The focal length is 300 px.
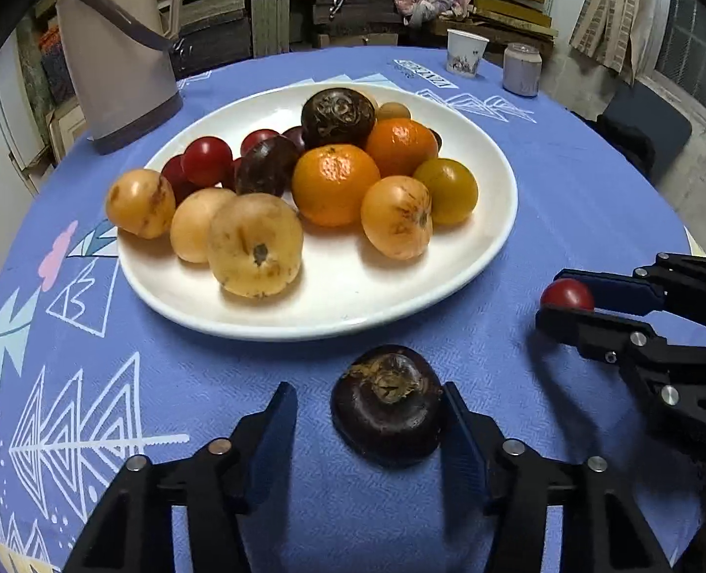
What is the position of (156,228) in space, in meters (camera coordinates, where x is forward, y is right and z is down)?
(0.133, -0.104, -0.033)

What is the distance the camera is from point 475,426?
81mm

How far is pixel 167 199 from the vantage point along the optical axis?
134 mm

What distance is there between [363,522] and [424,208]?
0.448 feet

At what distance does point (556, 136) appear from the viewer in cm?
28.6

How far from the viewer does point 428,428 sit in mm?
97

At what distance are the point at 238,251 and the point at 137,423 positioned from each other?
3.98 inches

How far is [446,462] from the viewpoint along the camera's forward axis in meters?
0.104

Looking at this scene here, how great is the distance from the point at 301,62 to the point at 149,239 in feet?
1.518

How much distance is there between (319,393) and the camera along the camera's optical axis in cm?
12.3

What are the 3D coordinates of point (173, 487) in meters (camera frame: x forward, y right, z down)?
(0.059, -0.051, 0.054)

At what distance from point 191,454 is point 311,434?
0.188 ft

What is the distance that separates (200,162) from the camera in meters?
0.139

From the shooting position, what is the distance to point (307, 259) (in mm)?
157

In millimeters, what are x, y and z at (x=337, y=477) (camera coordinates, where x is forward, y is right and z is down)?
(102, -7, 75)

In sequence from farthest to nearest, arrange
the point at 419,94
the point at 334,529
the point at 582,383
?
the point at 419,94 → the point at 582,383 → the point at 334,529

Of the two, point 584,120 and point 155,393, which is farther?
point 584,120

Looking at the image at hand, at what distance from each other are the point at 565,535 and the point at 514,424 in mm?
69

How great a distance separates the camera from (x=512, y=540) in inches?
1.51

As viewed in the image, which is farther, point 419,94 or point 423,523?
point 419,94

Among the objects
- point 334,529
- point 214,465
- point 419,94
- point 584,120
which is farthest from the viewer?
point 584,120

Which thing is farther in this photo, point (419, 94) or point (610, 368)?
point (419, 94)

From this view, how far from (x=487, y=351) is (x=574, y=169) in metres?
0.256
